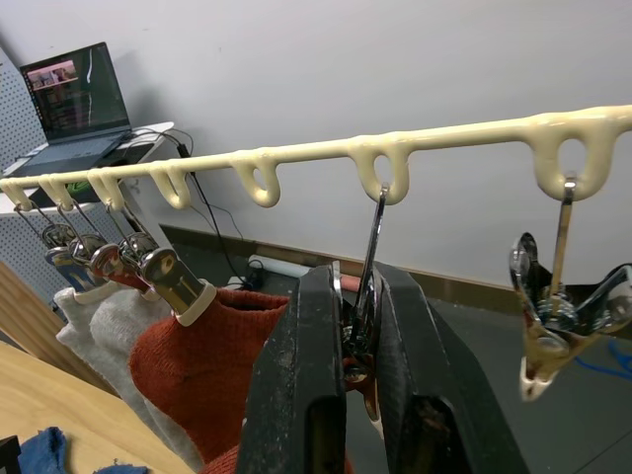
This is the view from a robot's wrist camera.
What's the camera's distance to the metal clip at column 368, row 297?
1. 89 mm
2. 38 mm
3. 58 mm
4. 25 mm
1

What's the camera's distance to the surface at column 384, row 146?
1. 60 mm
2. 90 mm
2

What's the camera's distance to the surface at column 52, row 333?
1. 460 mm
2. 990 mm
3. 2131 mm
1

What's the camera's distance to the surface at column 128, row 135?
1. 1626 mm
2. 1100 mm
2

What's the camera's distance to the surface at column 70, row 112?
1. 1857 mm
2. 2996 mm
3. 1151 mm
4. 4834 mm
3

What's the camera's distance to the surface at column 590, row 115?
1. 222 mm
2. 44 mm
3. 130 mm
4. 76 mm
4

